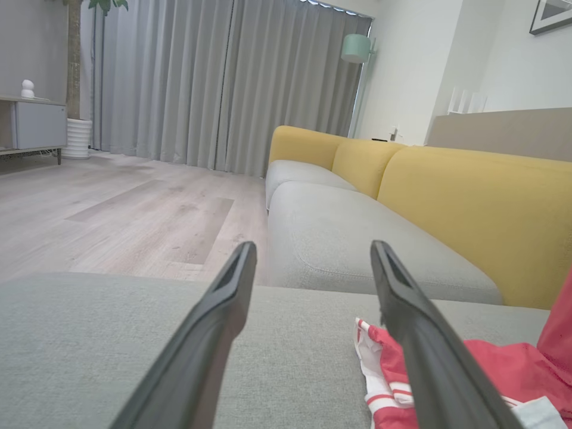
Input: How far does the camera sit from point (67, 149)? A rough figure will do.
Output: 2.7 m
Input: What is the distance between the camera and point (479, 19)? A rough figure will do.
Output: 1.6 m
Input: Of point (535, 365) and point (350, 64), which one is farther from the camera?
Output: Point (350, 64)
